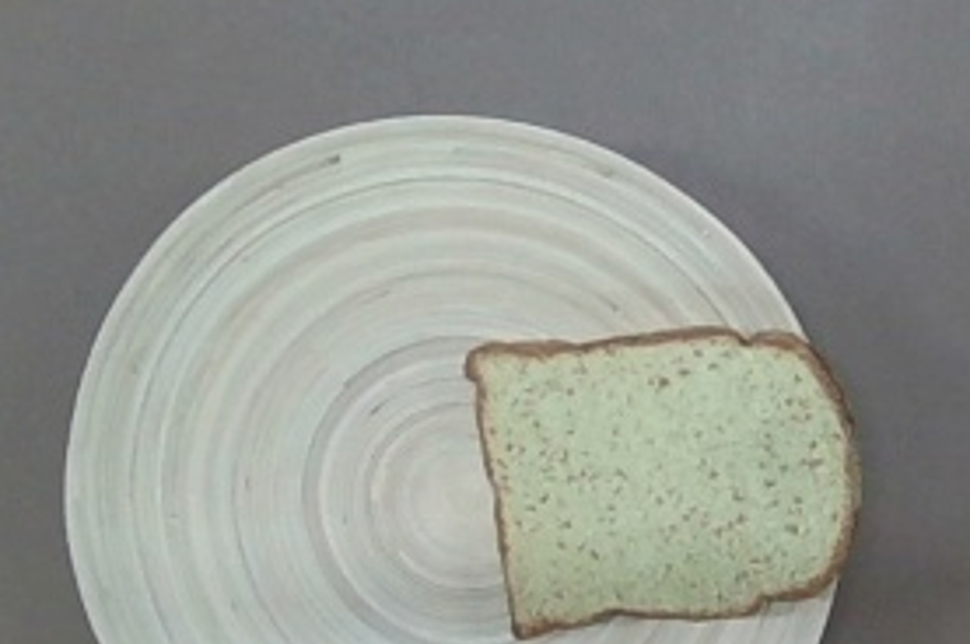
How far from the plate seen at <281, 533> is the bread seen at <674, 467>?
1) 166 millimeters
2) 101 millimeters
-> 1
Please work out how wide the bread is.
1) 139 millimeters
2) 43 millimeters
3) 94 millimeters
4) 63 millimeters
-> 1
